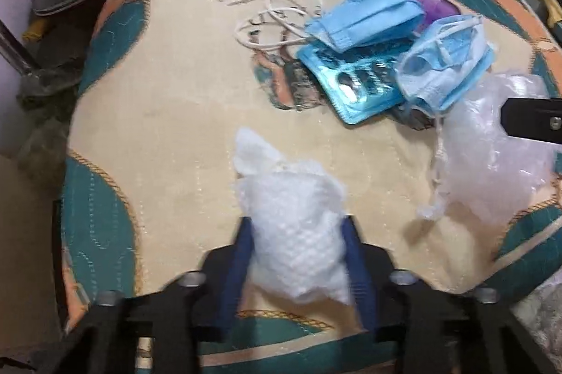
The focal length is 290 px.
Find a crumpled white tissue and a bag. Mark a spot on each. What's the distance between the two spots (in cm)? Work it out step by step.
Crumpled white tissue: at (289, 205), depth: about 11.5 cm
Bag: at (492, 159), depth: about 12.1 cm
Gap in the image plane: about 10.6 cm
Depth gap = 12.1 - 11.5 = 0.6 cm
Distance = sqrt(gap in the image plane^2 + depth gap^2) = sqrt(10.6^2 + 0.6^2) = 10.6 cm
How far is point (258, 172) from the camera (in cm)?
13.8
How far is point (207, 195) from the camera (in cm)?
15.5
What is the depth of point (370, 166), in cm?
16.2
